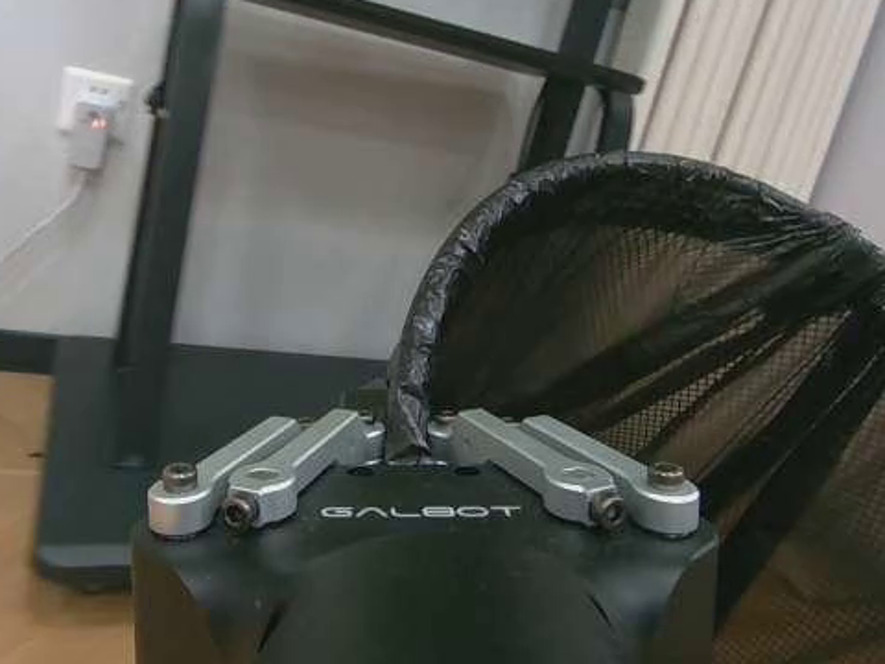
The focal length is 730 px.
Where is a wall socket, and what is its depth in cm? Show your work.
Pixel: (85, 85)
Opposite edges: (59, 97), (126, 108)
Size in pixels = sqrt((126 - 59)^2 + (108 - 97)^2) = 68 px
Actual size ≈ 8.4 cm
Distance = focal length * actual size / size in pixels = 730 * 8.4 / 68 = 90.2 cm
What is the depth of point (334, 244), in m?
1.108
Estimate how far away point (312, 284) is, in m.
1.118
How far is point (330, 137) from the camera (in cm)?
105.5
